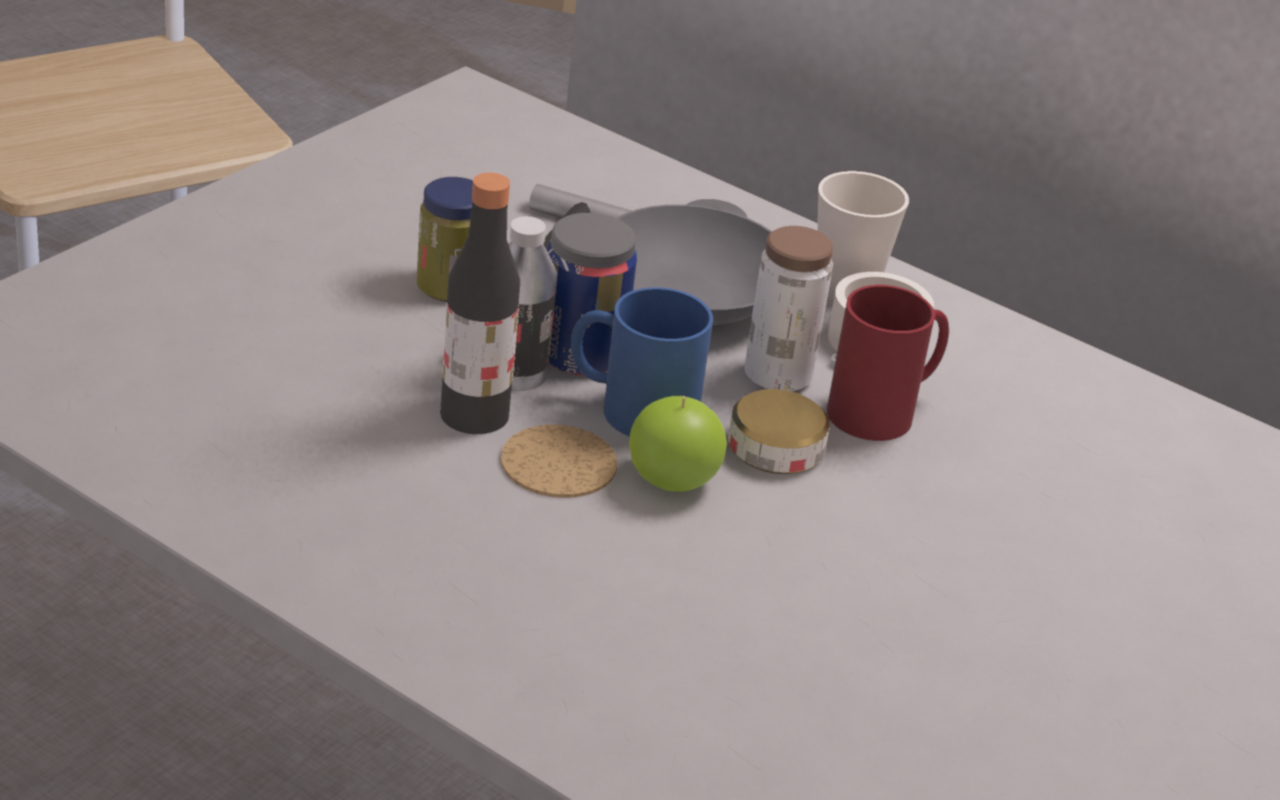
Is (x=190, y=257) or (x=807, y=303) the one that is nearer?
(x=807, y=303)

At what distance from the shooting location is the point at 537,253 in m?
1.85

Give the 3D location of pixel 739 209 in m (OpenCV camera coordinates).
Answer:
(0.100, -0.192, 2.183)

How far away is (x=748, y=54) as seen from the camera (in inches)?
96.51

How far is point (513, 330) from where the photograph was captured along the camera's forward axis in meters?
1.81

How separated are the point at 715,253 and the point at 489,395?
373mm

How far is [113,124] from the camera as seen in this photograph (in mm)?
3169

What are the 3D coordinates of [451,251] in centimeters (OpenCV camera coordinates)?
(-17.3, -13.6, 198.3)

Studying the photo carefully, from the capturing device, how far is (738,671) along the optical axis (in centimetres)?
164.0

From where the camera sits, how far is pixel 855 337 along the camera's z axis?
1.86 m

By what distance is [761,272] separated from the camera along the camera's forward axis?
190.3 cm

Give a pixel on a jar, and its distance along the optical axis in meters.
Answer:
[789, 308], 1.897 meters

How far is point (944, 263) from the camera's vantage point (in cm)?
240.7

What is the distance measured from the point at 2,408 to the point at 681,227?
67.4 cm

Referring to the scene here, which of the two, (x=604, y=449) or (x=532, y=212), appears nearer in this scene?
(x=604, y=449)

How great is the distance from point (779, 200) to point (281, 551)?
3.244ft

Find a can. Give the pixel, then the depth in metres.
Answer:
(778, 431), 1.843 metres

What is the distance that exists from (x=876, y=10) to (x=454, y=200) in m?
0.60

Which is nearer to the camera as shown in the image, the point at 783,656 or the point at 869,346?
the point at 783,656
